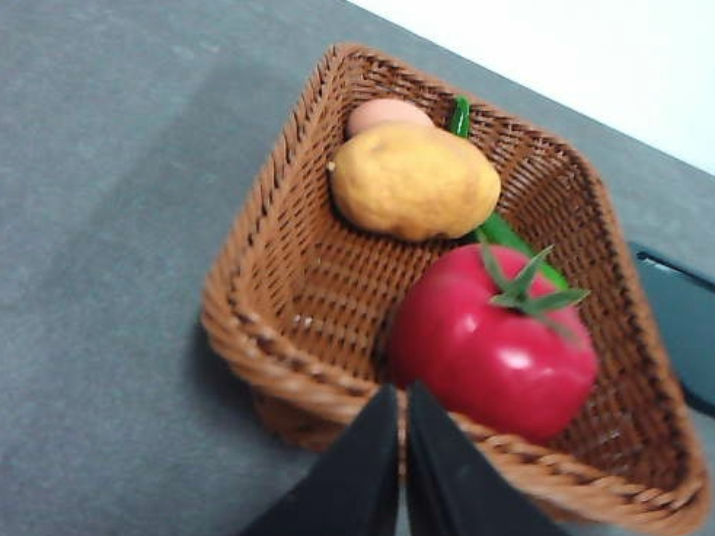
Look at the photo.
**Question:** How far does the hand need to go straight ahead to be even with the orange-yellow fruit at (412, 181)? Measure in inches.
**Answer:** 8.5 inches

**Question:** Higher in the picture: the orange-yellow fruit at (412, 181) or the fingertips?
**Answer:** The orange-yellow fruit at (412, 181)

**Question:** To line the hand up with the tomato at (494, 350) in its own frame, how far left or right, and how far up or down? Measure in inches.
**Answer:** Right: 1.2 inches and down: 1.8 inches

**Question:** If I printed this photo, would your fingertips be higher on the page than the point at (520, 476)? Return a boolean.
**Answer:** True

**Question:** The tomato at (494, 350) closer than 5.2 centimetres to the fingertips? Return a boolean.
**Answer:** False

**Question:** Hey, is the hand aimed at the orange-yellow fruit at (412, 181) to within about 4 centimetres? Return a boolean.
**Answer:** True

